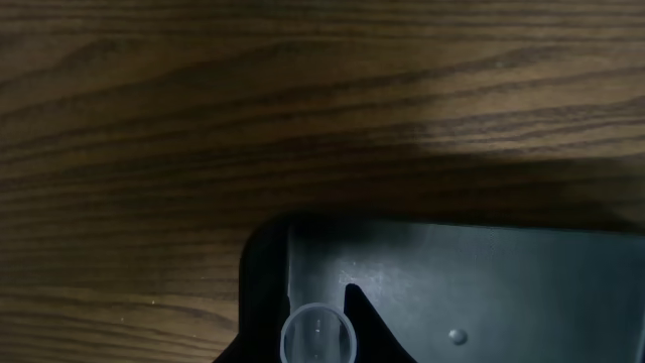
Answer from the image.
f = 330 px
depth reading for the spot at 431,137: 14.1 centimeters
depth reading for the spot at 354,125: 14.3 centimeters
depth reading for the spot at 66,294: 16.4 centimeters
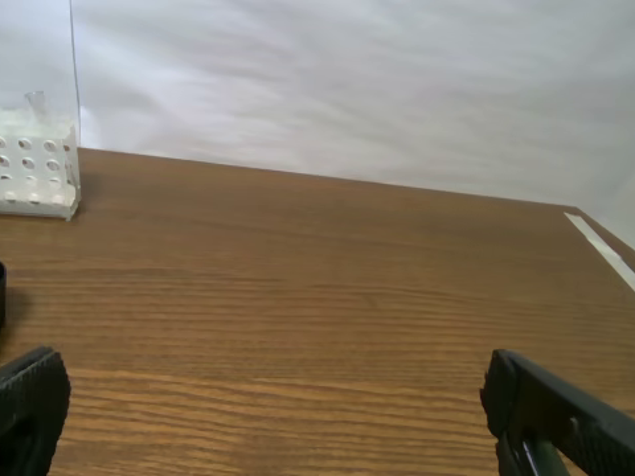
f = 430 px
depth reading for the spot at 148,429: 25.9 centimeters
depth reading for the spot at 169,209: 48.7 centimeters
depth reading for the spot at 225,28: 52.9 centimeters
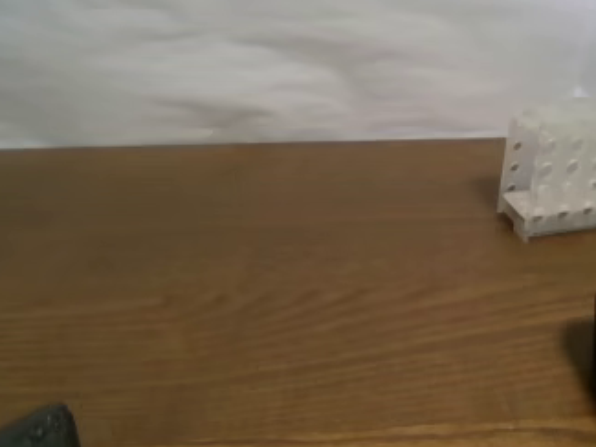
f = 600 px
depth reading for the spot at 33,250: 48.0 centimeters
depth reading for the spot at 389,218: 49.6 centimeters
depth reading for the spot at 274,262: 44.7 centimeters
